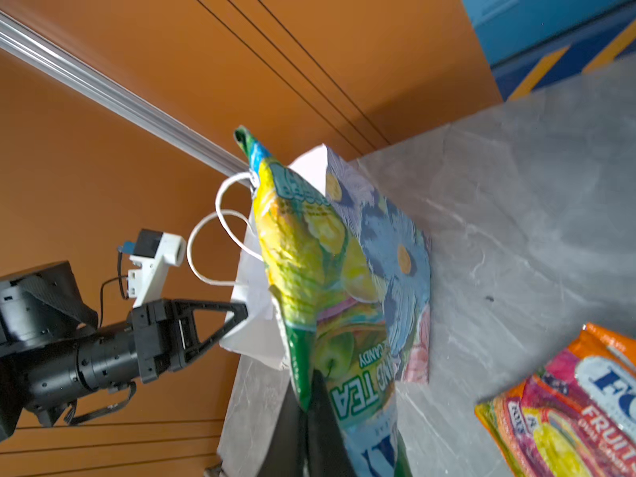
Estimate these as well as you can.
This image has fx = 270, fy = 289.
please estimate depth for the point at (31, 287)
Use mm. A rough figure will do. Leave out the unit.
217
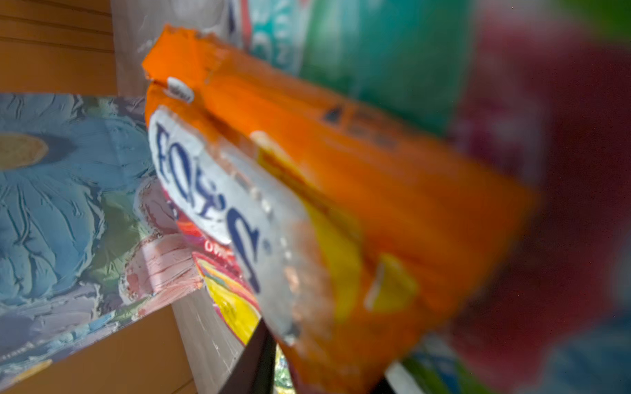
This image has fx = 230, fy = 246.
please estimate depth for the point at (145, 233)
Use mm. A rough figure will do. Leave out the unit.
194
